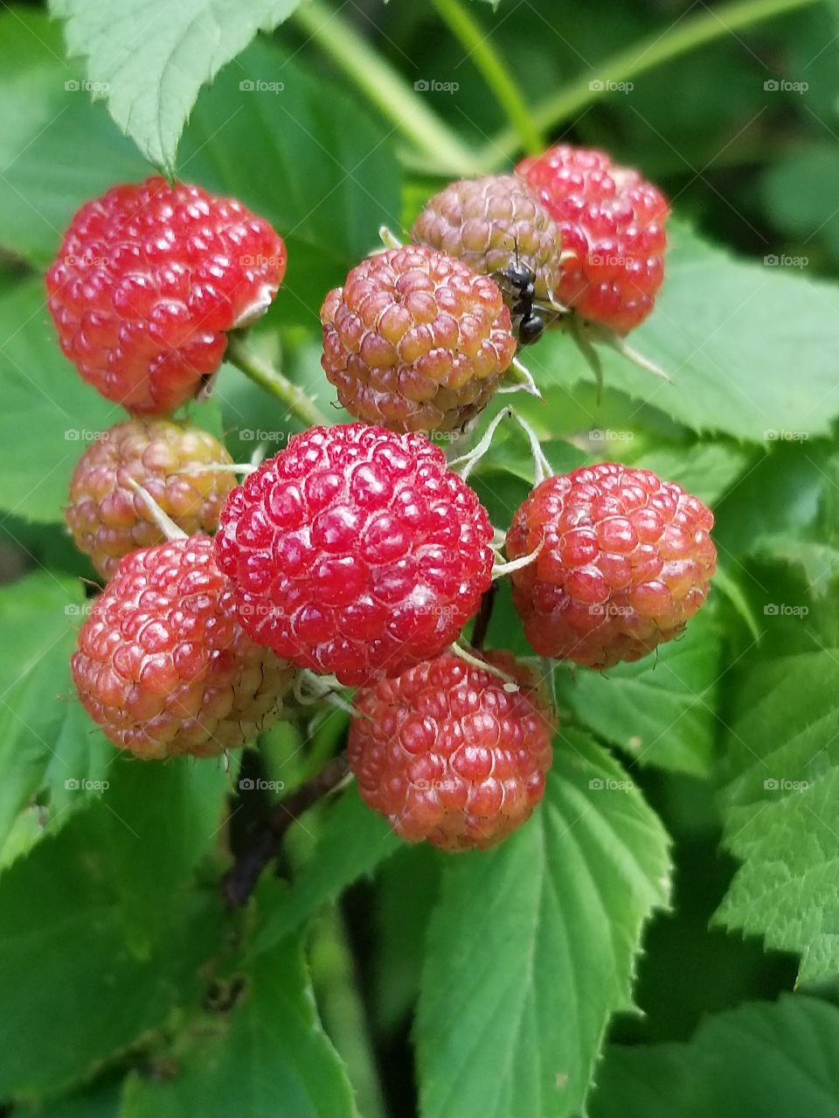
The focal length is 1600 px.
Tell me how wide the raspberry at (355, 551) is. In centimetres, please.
1.4cm
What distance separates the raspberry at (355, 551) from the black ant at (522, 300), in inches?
0.8in
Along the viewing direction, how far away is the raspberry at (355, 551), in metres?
0.079m
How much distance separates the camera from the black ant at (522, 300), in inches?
3.5in
